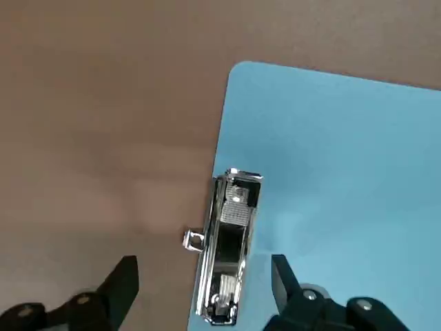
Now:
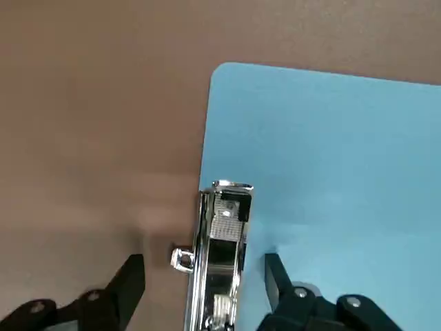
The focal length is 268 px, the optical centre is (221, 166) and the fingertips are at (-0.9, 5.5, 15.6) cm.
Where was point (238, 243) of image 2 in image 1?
[246, 227]
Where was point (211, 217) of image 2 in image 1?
[222, 202]
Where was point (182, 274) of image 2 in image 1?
[193, 253]
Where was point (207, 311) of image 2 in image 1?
[213, 289]
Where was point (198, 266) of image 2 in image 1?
[208, 246]
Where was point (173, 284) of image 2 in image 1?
[184, 262]
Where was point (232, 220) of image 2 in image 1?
[241, 205]
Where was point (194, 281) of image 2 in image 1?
[203, 260]
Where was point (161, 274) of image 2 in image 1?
[173, 253]
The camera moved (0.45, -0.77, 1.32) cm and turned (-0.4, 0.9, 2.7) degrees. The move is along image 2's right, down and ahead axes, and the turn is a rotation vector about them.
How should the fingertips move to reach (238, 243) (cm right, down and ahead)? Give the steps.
Same point in image 1: (246, 227)
Lens distortion: small
With the camera's turn undone = (246, 227) rotated by (0.4, -0.9, -2.7) degrees = (245, 224)
Parallax in y = 224 − 243 = -19 px
Pixels from centre = 224 − 166 = 58 px
Depth = (focal length × move down − pixels from centre × move ahead) / parallax = (268 × (-0.77) − 58 × 1.32) / (-19) = (-206.36 − 76.56) / (-19) = -282.92 / (-19) = 14.9 cm
Right of the camera = (x − centre x) × depth / focal length = (238 − 221) × 14.9 / 268 = 0.9 cm
Down from the camera = (y − centre y) × depth / focal length = (243 − 166) × 14.9 / 268 = 4.3 cm
From the fingertips = (right, down, depth) − fingertips = (0.9, 4.3, 14.9) − (-0.9, 5.5, 15.6) = (1.8, -1.2, -0.7) cm
Between the fingers? maybe
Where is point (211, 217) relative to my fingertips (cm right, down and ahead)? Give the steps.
Same point in image 1: (222, 202)
Lens distortion: small
With the camera's turn undone = (222, 202) rotated by (0.4, -0.9, -2.7) degrees = (219, 200)
Parallax in y = 200 − 217 = -17 px
Pixels from centre = 200 − 166 = 34 px
Depth = (focal length × move down − pixels from centre × move ahead) / parallax = (268 × (-0.77) − 34 × 1.32) / (-17) = (-206.36 − 44.88) / (-17) = -251.24 / (-17) = 14.8 cm
Right of the camera = (x − centre x) × depth / focal length = (211 − 221) × 14.8 / 268 = -0.6 cm
Down from the camera = (y − centre y) × depth / focal length = (217 − 166) × 14.8 / 268 = 2.8 cm
From the fingertips = (right, down, depth) − fingertips = (-0.6, 2.8, 14.8) − (-0.9, 5.5, 15.6) = (0.3, -2.7, -0.8) cm
Between the fingers? no
